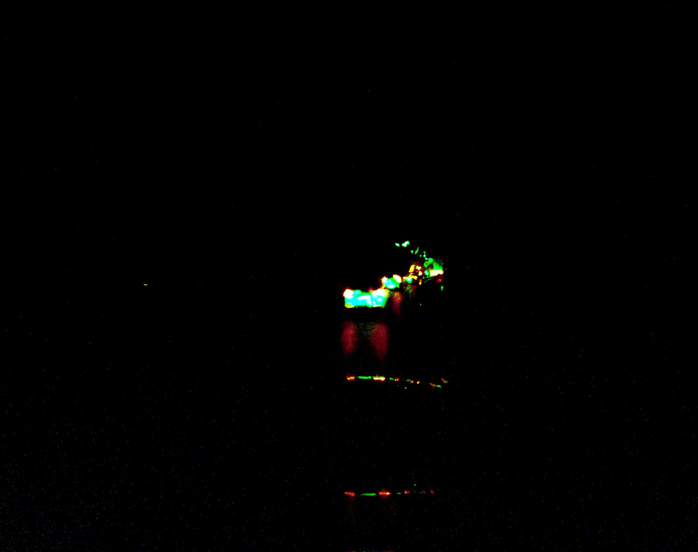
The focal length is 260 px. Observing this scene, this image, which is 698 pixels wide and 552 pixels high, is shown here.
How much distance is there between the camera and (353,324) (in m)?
8.19

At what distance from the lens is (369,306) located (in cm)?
975

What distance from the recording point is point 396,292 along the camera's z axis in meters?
24.8

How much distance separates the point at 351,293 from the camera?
390 inches

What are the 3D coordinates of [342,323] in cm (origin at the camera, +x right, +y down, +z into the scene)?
(-38, 156, 838)

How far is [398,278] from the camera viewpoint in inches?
991

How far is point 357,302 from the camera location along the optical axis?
9.88 m

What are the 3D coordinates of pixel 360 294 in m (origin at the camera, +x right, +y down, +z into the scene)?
(0.25, 0.74, 9.86)

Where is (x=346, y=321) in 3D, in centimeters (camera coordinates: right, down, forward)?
(-25, 168, 944)

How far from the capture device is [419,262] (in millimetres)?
59537

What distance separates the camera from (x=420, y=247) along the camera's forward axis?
59.3 metres

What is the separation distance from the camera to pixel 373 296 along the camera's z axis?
984 centimetres

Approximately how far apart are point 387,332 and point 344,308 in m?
3.12

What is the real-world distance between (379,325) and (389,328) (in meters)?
0.47
